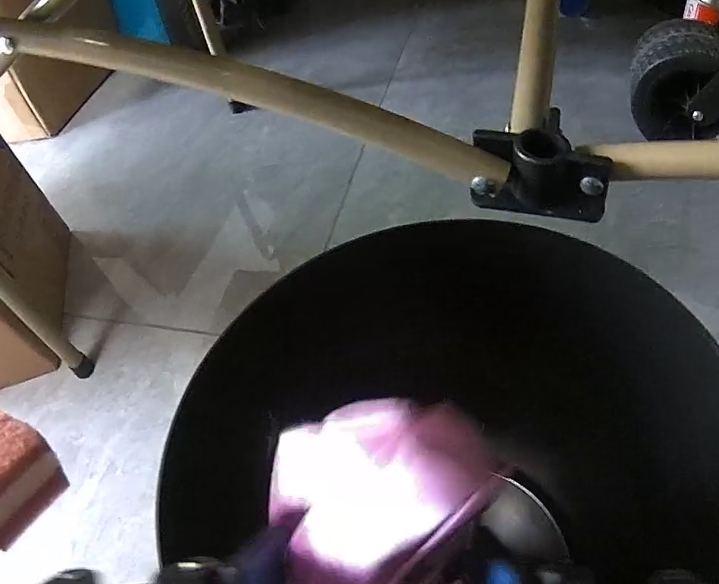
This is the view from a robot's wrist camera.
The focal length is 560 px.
Query: In this picture, how far from the camera is the spot at pixel (274,84)?
Result: 18.5 cm
Query: Camera-to-spot at pixel (110,49) range?
Result: 18.1 cm
Query: If you measured from the camera, how much farther would the spot at pixel (325,138) be than the spot at pixel (702,371)?
Result: 51.6 cm
Query: Tell which is farther away: the spot at pixel (507,89) or the spot at pixel (144,341).
Result: the spot at pixel (507,89)
